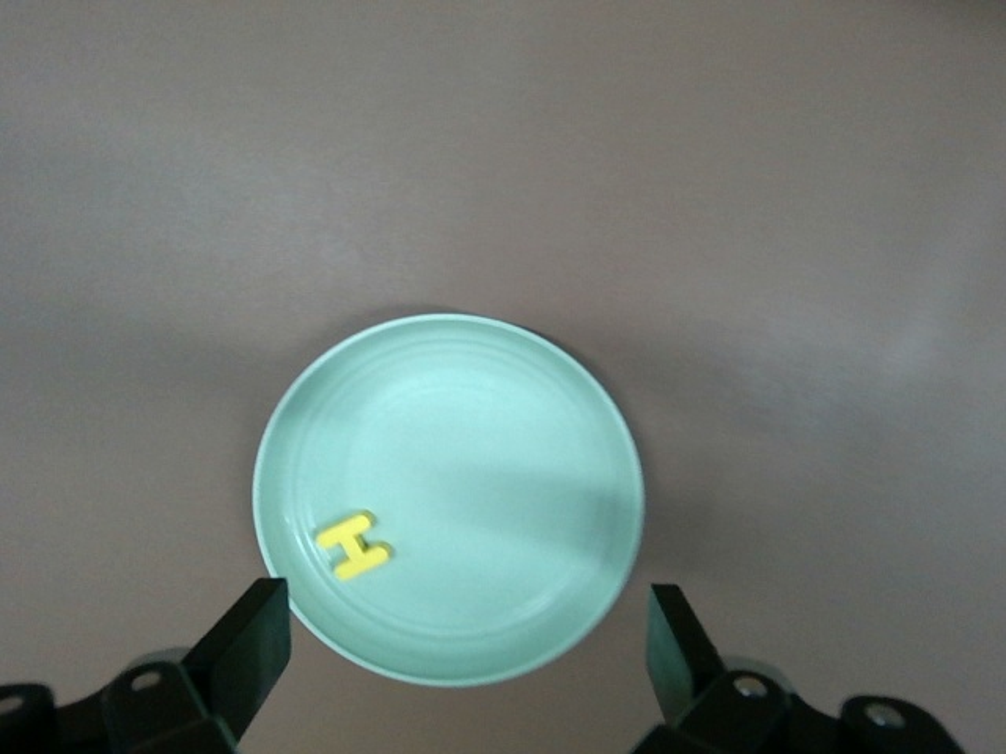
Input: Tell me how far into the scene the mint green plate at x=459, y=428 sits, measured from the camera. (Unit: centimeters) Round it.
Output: Approximately 33 centimeters
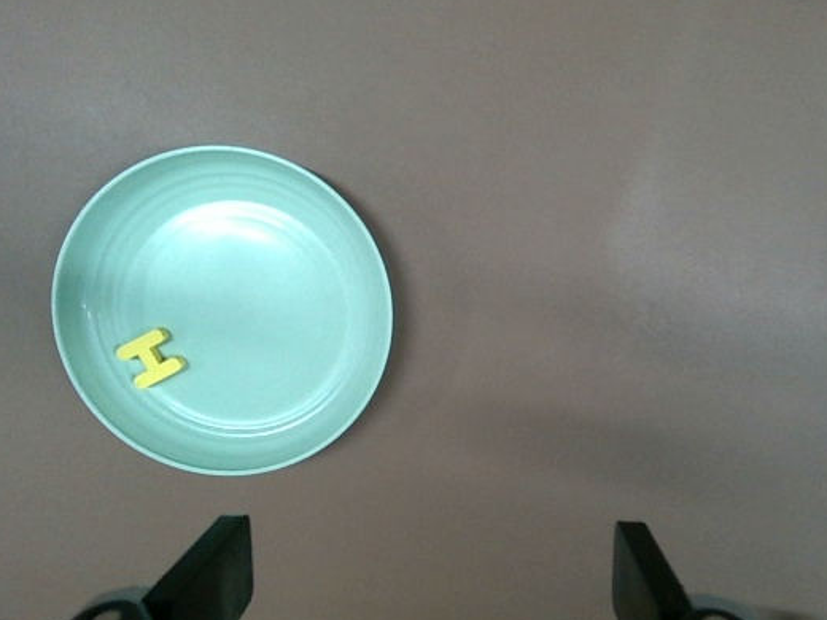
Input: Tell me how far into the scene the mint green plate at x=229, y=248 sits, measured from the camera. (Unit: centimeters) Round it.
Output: Approximately 38 centimeters
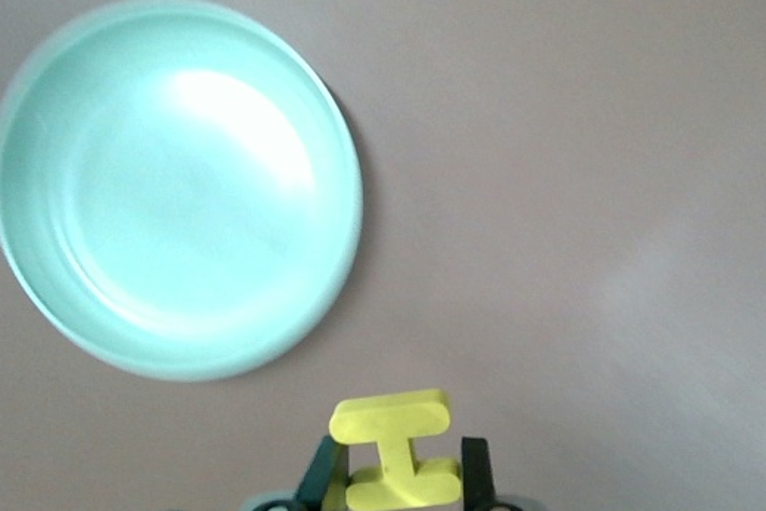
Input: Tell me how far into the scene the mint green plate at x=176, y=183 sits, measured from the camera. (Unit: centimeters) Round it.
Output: Approximately 33 centimeters
